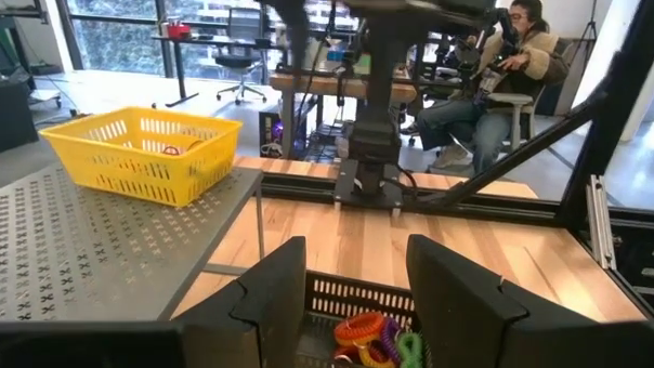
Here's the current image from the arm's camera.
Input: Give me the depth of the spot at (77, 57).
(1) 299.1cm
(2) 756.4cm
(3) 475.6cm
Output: 3
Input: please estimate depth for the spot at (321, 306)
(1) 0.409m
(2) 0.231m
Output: 1
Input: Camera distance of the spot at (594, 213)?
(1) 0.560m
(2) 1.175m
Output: 1
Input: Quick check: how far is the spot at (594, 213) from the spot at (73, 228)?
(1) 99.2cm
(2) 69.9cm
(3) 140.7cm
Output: 2
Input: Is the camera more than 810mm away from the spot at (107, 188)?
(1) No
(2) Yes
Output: 1
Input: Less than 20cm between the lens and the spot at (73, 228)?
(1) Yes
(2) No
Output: 2
